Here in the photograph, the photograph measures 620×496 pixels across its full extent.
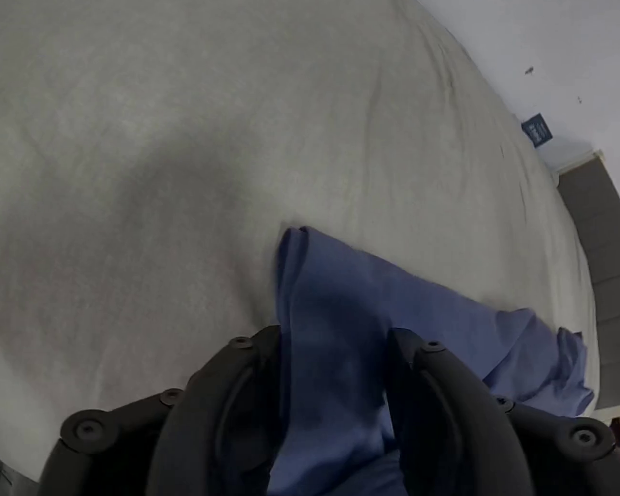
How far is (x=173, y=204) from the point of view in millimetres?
101

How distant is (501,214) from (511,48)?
3.108ft

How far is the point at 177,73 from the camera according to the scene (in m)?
0.108

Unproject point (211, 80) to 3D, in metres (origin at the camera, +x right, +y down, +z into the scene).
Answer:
(-0.054, -0.084, 0.118)

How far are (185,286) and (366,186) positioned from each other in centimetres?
11.7

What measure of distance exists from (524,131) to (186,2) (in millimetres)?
1412

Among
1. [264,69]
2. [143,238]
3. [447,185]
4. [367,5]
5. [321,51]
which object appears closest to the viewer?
[143,238]

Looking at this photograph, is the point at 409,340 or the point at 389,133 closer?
the point at 409,340

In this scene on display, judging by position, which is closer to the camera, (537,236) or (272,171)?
(272,171)

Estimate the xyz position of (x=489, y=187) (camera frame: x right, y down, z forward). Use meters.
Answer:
(0.224, -0.071, 0.286)

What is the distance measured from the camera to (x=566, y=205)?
86.4 cm

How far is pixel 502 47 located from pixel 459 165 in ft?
3.177

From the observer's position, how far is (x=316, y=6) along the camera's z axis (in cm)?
18.5

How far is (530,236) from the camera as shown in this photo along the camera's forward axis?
1.163 feet

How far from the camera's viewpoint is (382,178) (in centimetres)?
17.2

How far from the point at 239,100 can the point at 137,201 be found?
2.91 inches

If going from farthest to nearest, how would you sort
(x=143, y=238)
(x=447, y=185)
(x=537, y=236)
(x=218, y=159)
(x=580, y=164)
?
(x=580, y=164)
(x=537, y=236)
(x=447, y=185)
(x=218, y=159)
(x=143, y=238)

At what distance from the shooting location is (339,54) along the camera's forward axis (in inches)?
7.21

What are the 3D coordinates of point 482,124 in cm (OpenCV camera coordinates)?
(29.7, -20.8, 37.2)

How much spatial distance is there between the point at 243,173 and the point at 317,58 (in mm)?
119

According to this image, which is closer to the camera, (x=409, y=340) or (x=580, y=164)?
(x=409, y=340)

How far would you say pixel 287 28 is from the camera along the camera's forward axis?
6.16 inches

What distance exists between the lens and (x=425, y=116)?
23.6 centimetres
